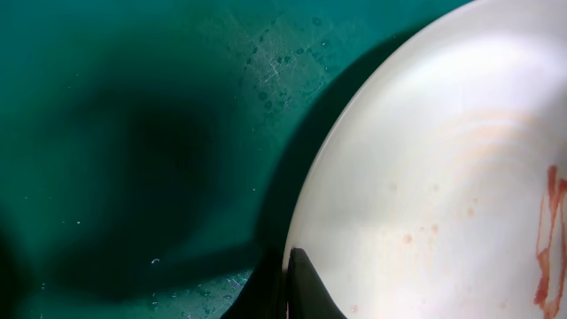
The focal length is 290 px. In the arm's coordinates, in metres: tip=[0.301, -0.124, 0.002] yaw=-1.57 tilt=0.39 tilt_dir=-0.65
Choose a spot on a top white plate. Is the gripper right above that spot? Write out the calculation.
Top white plate: at (422, 215)
Spot straight below the gripper: (276, 251)
Error right in the image ≈ 0.059 m
Error up in the image ≈ 0.009 m
Image right, in the arm's axes = (cos(yaw), sin(yaw)) = (cos(-1.57), sin(-1.57)) = (0.001, -1.000)
Image up, in the arm's axes = (-sin(yaw), cos(yaw)) = (1.000, 0.001)
Move = error right × image right + error up × image up = 0.059 × (0.001, -1.000) + 0.009 × (1.000, 0.001) = (0.009, -0.059) m
New position = tip + move = (0.301, -0.124) + (0.009, -0.059) = (0.310, -0.183) m
Distance to move = √(0.009² + (-0.059)²) = 0.060 m
Lined up (within 0.02 m)? 0.060 ≥ 0.02, so no
